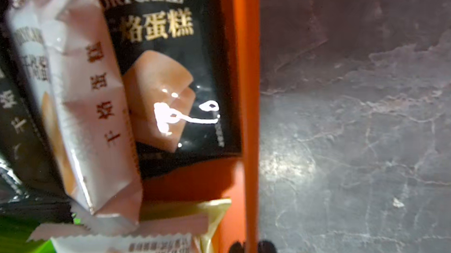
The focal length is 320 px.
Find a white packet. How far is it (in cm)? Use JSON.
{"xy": [55, 21], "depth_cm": 8.3}
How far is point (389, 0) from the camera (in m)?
0.14
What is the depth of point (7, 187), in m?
0.09
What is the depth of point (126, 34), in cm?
9.4
